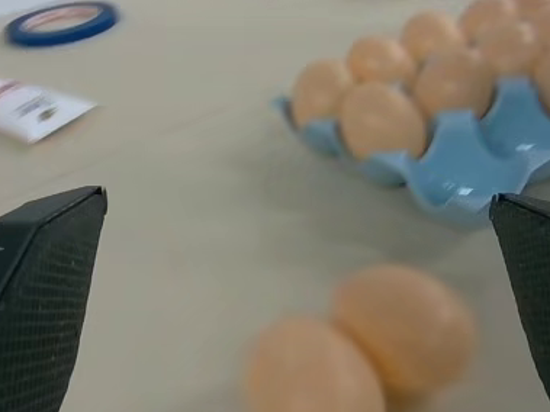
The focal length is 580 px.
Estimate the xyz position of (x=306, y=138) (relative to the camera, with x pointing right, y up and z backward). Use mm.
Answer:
(17, 37, -306)

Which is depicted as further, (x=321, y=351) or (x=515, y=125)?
(x=515, y=125)

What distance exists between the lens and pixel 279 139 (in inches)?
13.80

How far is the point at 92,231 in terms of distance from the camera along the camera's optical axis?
94mm

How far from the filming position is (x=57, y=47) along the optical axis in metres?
0.56

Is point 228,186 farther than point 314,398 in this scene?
Yes

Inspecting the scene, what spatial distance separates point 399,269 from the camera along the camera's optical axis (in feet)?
0.65

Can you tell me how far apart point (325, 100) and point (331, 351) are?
16.5cm

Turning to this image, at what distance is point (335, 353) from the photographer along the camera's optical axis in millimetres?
171

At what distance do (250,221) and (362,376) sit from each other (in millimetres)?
130

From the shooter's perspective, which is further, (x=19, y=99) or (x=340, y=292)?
(x=19, y=99)

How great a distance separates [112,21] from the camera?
597 millimetres

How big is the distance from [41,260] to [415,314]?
0.438 ft

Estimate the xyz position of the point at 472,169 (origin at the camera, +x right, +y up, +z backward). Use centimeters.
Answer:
(9.0, 1.7, -26.2)

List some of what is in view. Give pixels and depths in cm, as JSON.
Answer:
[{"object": "loose eggs", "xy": [318, 396], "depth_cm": 16.1}, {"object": "carton", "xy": [476, 173], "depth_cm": 26.1}]

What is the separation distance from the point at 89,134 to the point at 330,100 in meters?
0.17

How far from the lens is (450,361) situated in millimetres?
176

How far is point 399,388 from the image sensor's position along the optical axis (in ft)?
0.58
